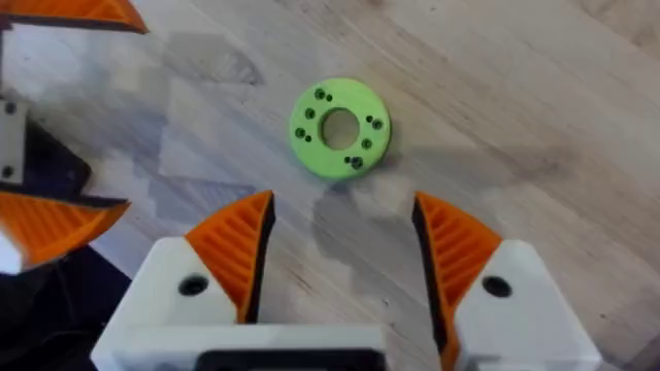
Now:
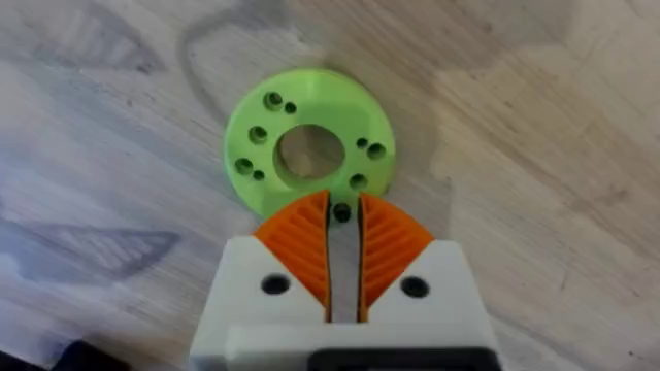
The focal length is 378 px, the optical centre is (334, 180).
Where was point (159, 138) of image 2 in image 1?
[254, 123]
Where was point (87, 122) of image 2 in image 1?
[217, 113]
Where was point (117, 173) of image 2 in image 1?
[227, 144]
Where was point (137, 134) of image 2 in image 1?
[243, 120]
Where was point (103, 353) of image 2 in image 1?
hidden
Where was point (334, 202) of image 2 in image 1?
[351, 156]
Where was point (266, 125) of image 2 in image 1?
[315, 107]
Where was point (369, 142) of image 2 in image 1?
[373, 118]
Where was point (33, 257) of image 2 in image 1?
[166, 200]
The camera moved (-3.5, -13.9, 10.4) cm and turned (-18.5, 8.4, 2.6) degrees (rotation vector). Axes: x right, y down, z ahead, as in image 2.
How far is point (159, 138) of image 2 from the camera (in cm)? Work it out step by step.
Same point in image 1: (254, 123)
Lens distortion: small
With the camera's turn undone = (254, 123) rotated by (18.5, -8.4, -2.6) degrees = (175, -14)
Shift in y = -14 - 138 = -152 px
Pixels from centre = -14 - 180 = -194 px
Depth = (focal length · move down - pixels from centre · move ahead) / shift = (378 · (-13.9) - (-194) · 10.4) / (-152) = (-5254.2 - (-2017.6)) / (-152) = -3236.6 / (-152) = 21.3 cm
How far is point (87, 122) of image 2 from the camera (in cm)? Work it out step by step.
Same point in image 1: (217, 113)
Lens distortion: small
With the camera's turn undone = (217, 113) rotated by (18.5, -8.4, -2.6) degrees = (127, -27)
Shift in y = -27 - 122 = -149 px
Pixels from centre = -27 - 180 = -207 px
Depth = (focal length · move down - pixels from centre · move ahead) / shift = (378 · (-13.9) - (-207) · 10.4) / (-149) = (-5254.2 - (-2152.8)) / (-149) = -3101.4 / (-149) = 20.8 cm
